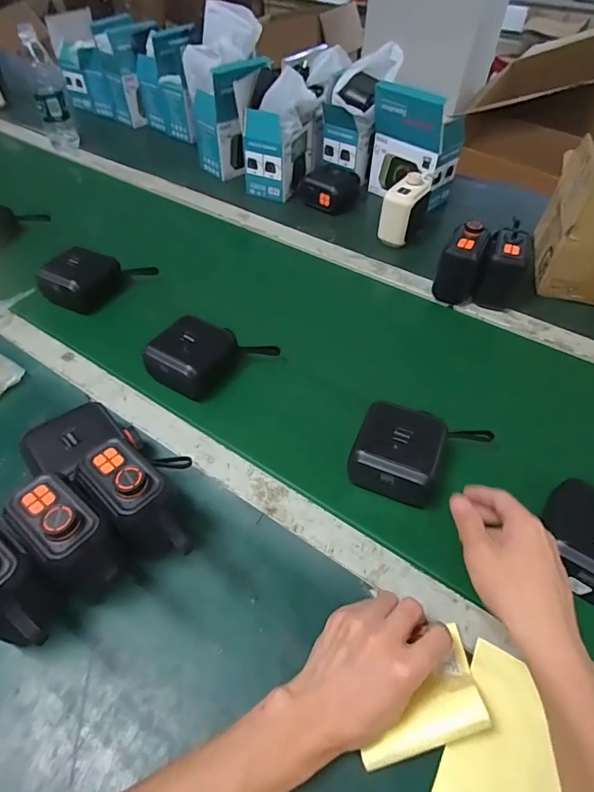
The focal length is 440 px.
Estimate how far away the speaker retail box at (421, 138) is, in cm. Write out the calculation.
Endpoints: (428, 92), (428, 212)
Actual size ~ 22.5 cm
Size in pixels = 212 - 92 = 120 px
Distance = focal length * actual size / size in pixels = 440 * 22.5 / 120 = 82.5 cm
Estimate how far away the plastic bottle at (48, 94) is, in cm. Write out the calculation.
Endpoints: (30, 24), (64, 150)
Actual size ~ 28.9 cm
Size in pixels = sqrt((64 - 30)**2 + (150 - 24)**2) = 131 px
Distance = focal length * actual size / size in pixels = 440 * 28.9 / 131 = 97.1 cm
